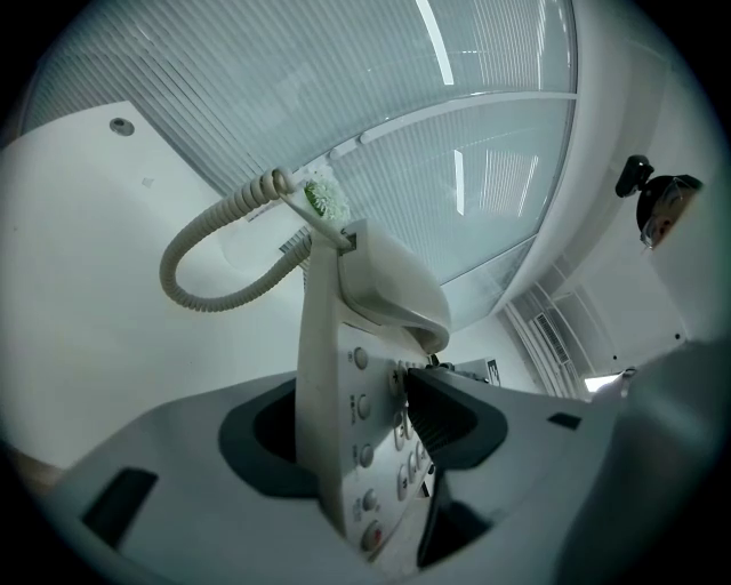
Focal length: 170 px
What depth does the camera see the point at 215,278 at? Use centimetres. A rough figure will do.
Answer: The camera sees the point at 215,278 at a depth of 27 centimetres.
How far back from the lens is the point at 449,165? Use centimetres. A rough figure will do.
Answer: From the viewpoint of this photo, the point at 449,165 is 50 centimetres away.
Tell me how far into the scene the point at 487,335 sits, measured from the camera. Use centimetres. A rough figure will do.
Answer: Seen from the camera, the point at 487,335 lies at a depth of 277 centimetres.
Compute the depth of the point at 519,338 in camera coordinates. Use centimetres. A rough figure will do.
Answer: From where the picture was taken, the point at 519,338 is about 260 centimetres away.
